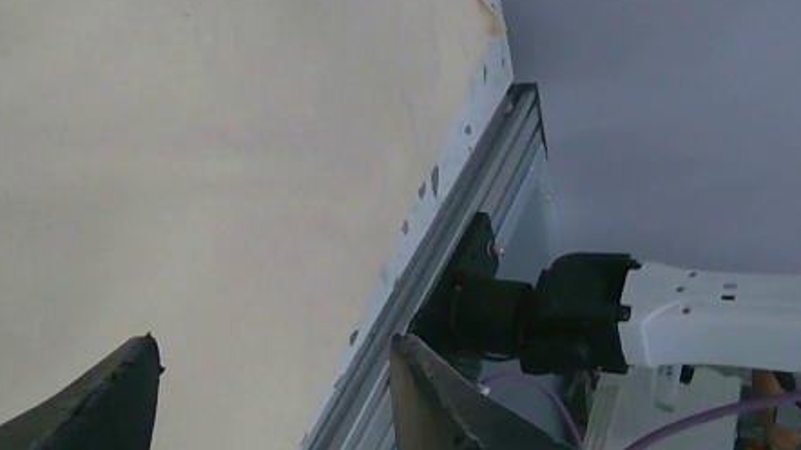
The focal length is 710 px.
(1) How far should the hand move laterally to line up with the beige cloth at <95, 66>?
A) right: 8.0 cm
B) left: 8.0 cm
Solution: B
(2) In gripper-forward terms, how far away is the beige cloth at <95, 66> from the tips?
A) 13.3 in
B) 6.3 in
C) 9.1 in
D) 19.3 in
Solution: B
